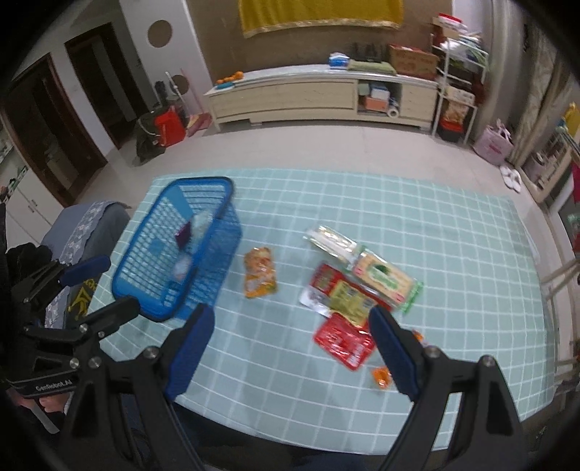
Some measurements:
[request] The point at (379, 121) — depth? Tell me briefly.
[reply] Close to 139.4 cm.
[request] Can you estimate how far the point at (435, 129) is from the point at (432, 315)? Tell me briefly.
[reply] I'd say 154.8 cm.
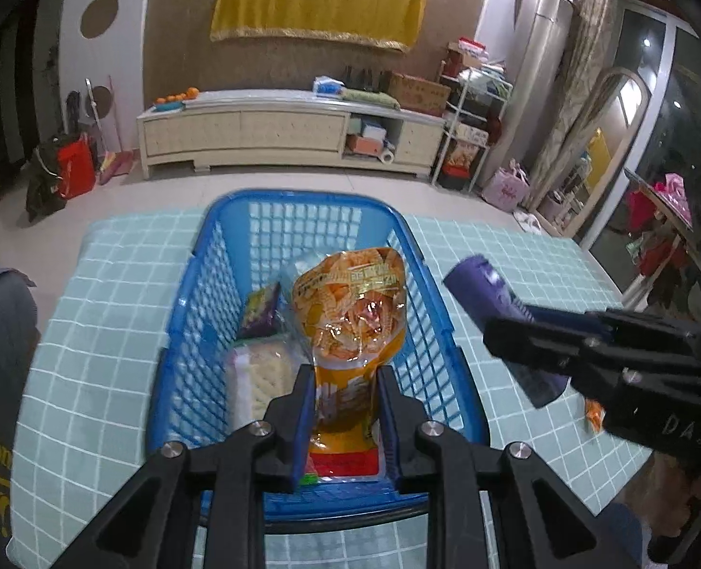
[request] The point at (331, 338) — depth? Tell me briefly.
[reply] Close to 11.6 cm.
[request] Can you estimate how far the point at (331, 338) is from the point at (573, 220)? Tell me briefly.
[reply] I'd say 209.7 cm.
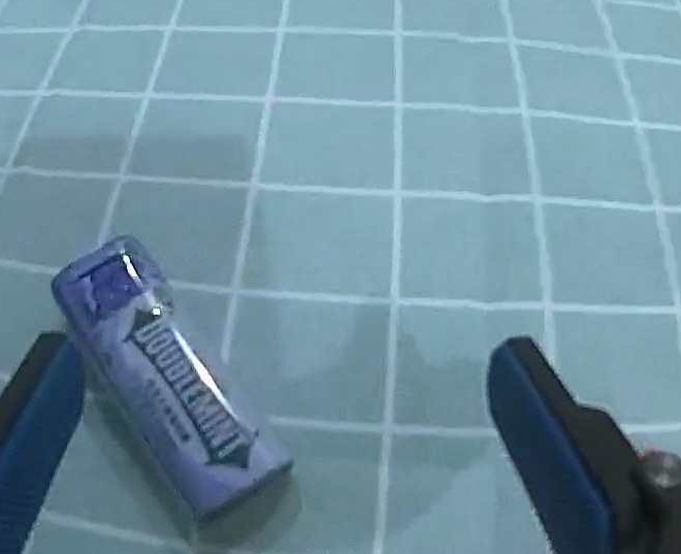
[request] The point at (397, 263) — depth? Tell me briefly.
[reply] Close to 18.3 cm.
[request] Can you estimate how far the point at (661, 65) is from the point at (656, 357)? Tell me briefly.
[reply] I'd say 12.4 cm.
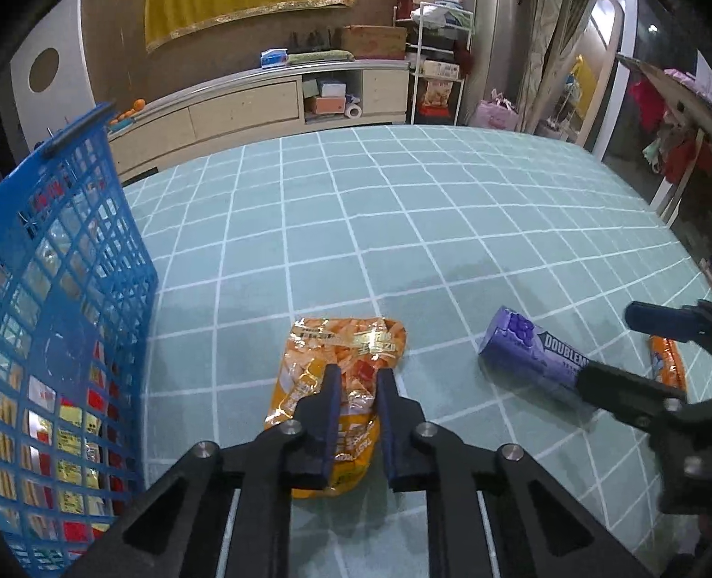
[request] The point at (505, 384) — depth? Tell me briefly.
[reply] Close to 12.5 cm.
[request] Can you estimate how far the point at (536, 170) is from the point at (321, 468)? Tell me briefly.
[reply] I'd say 37.6 cm.
